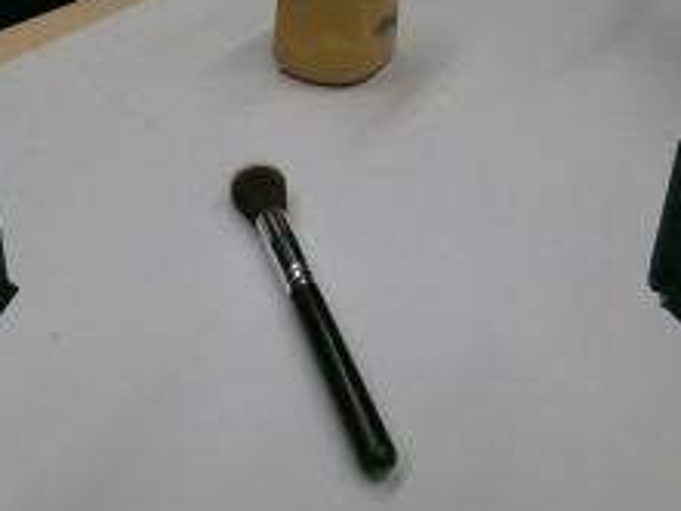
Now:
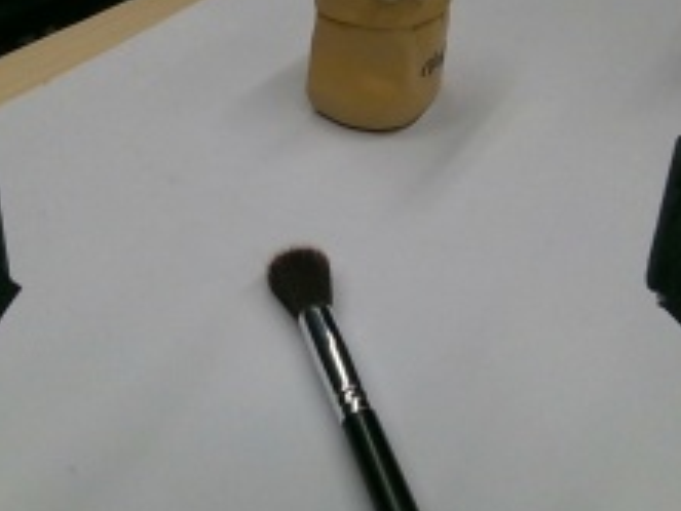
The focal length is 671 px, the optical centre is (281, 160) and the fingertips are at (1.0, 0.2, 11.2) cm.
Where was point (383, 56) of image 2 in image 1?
[339, 15]
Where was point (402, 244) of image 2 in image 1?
[353, 171]
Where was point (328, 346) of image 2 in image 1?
[281, 240]
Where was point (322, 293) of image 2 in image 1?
[276, 200]
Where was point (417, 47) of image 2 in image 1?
[370, 7]
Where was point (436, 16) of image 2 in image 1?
out of view
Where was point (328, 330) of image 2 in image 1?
[281, 229]
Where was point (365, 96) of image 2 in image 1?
[324, 53]
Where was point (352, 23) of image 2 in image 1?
out of view
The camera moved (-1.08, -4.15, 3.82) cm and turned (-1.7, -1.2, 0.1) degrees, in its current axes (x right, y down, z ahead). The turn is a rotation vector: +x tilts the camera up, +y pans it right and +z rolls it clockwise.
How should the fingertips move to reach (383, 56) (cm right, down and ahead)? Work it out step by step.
Match in image 1: (339, 15)
Lens distortion: small
Without the rotation = (339, 15) rotated by (1.7, 1.2, -0.1) degrees = (353, -6)
Disparity in y = -6 - 56 = -62 px
Pixels from centre = -6 - 160 = -166 px
Depth = (focal length * move down - pixels from centre * move ahead) / disparity = (671 * (-4.15) - (-166) * 3.82) / (-62) = (-2784.65 - (-634.12)) / (-62) = -2150.53 / (-62) = 34.7 cm
Right of the camera = (x - centre x) * depth / focal length = (383 - 281) * 34.7 / 671 = 5.3 cm
Down from the camera = (y - centre y) * depth / focal length = (56 - 160) * 34.7 / 671 = -5.4 cm
From the fingertips = (right, down, depth) - fingertips = (5.3, -5.4, 34.7) - (1.0, 0.2, 11.2) = (4.3, -5.6, 23.5) cm
If I closed now, would that point be between the fingertips? no
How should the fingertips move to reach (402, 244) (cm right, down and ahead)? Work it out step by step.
Match in image 1: (353, 171)
Lens distortion: small
Without the rotation = (353, 171) rotated by (1.7, 1.2, -0.1) degrees = (367, 151)
Disparity in y = 151 - 244 = -93 px
Pixels from centre = 151 - 160 = -9 px
Depth = (focal length * move down - pixels from centre * move ahead) / disparity = (671 * (-4.15) - (-9) * 3.82) / (-93) = (-2784.65 - (-34.38)) / (-93) = -2750.27 / (-93) = 29.6 cm
Right of the camera = (x - centre x) * depth / focal length = (402 - 281) * 29.6 / 671 = 5.3 cm
Down from the camera = (y - centre y) * depth / focal length = (244 - 160) * 29.6 / 671 = 3.7 cm
From the fingertips = (right, down, depth) - fingertips = (5.3, 3.7, 29.6) - (1.0, 0.2, 11.2) = (4.3, 3.5, 18.4) cm
If I closed now, would that point be between the fingertips? no
